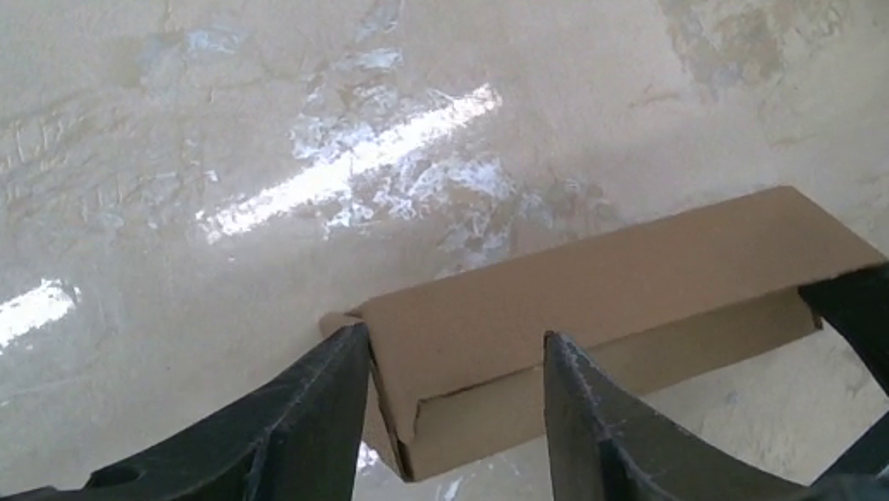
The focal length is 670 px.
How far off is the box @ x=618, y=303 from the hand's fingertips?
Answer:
91 millimetres
